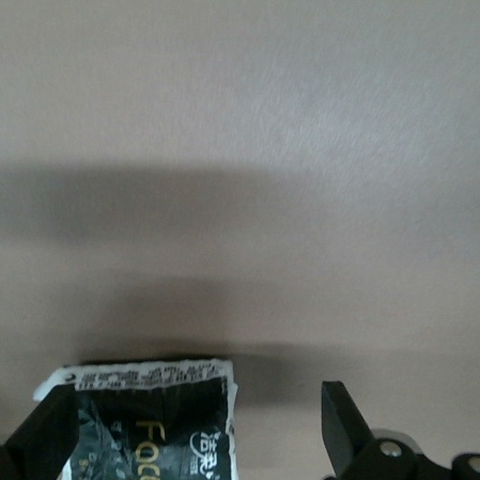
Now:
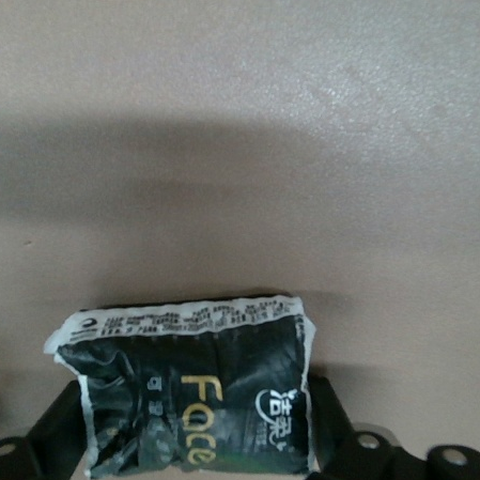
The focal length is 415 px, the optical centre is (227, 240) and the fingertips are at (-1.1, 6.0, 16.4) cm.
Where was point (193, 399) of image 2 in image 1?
[143, 438]
